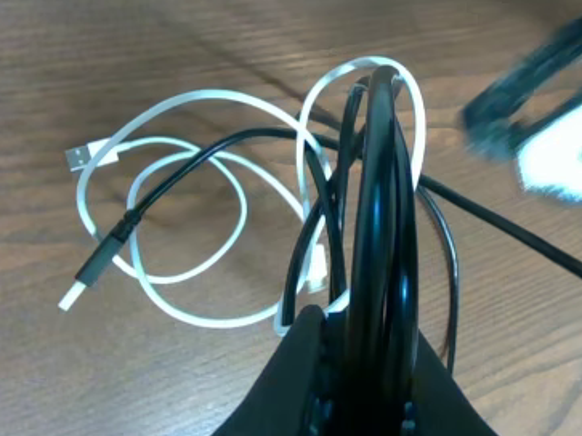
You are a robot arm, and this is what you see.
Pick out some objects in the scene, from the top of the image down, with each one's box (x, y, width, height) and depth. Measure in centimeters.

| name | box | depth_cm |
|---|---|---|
| white USB cable | [59, 56, 366, 273] | 29.6 |
| black cable | [417, 188, 43, 185] | 36.2 |

